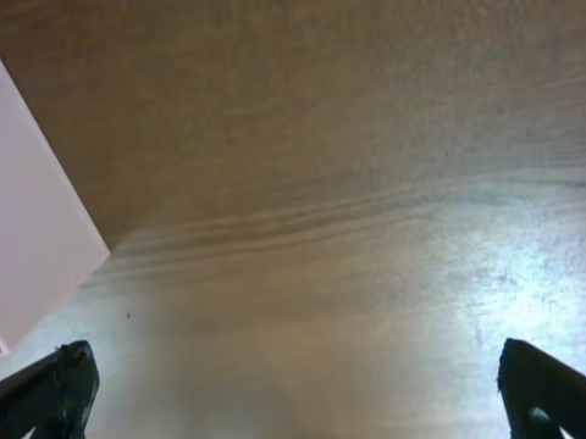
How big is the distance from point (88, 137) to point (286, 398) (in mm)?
248

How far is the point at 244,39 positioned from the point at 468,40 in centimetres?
12.4

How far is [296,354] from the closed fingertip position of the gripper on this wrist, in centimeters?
22.5

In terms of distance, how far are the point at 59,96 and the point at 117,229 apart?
3.67 inches

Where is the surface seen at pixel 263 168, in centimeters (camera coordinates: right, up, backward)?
(-1.9, 3.2, -25.3)

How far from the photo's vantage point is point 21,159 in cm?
22.8

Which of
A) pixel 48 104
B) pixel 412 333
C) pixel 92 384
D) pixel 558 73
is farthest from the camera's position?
pixel 412 333

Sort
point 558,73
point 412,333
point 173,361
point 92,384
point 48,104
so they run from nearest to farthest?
point 92,384 → point 558,73 → point 48,104 → point 412,333 → point 173,361

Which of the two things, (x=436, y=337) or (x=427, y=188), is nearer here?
(x=427, y=188)

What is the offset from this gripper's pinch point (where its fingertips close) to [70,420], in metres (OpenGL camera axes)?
(-0.047, -0.009, 0.011)

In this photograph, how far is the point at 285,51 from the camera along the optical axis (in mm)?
226

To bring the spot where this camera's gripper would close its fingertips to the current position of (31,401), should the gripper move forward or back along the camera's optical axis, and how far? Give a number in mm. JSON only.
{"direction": "back", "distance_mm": 24}

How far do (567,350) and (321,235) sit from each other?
20.3 centimetres

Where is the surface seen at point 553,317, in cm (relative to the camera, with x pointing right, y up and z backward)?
(18.5, -7.0, -28.1)

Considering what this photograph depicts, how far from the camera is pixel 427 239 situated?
265mm

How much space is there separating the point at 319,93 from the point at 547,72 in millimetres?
128

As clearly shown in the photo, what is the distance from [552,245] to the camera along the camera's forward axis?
26.0cm

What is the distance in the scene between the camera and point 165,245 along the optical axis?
0.916 feet

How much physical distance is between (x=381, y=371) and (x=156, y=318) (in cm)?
17.9

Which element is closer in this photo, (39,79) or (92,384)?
(92,384)

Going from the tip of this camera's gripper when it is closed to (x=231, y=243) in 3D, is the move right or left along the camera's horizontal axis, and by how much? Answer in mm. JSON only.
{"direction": "left", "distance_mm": 41}

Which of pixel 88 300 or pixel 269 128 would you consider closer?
pixel 269 128

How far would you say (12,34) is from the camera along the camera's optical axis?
0.759ft

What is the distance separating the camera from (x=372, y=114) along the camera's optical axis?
236 mm

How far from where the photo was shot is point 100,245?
0.278 meters

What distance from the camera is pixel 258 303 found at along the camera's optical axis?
292mm

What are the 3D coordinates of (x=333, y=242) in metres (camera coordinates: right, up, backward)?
(0.028, -0.015, -0.269)
